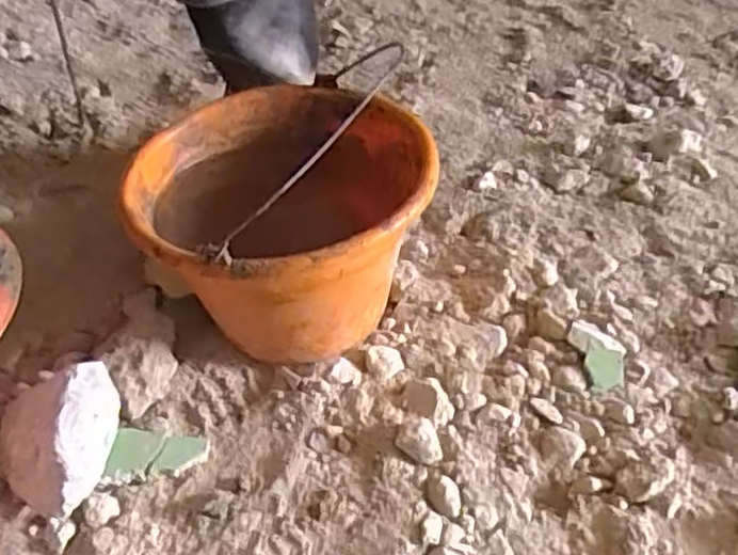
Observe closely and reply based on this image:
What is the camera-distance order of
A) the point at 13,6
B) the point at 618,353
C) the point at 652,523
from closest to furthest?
the point at 652,523
the point at 618,353
the point at 13,6

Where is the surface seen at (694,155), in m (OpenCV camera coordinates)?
(0.408, -0.153, 0.955)

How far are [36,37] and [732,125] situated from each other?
1.091 m

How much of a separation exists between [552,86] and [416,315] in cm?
54.0

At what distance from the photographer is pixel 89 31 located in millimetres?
1333

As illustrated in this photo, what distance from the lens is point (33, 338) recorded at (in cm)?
73.1

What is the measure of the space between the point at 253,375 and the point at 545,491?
27.0 cm

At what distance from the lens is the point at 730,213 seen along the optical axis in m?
0.876

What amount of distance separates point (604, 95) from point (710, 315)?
466 millimetres

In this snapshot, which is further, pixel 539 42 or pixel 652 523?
pixel 539 42

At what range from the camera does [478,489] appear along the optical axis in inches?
23.06

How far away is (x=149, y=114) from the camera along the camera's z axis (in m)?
1.105

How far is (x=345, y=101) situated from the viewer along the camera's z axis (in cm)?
71.9

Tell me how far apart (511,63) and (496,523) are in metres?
0.786

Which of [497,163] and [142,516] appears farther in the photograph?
[497,163]

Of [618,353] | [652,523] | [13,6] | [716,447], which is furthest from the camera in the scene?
[13,6]

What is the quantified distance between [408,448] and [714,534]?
9.11 inches

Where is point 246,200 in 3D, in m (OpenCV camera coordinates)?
(-0.126, -0.079, 0.784)

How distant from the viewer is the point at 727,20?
1311mm

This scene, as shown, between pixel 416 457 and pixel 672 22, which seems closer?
pixel 416 457

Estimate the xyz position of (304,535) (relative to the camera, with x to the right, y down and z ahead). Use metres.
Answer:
(-0.047, 0.189, 0.561)

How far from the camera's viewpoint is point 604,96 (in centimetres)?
108.2

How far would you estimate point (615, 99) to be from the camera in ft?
3.546
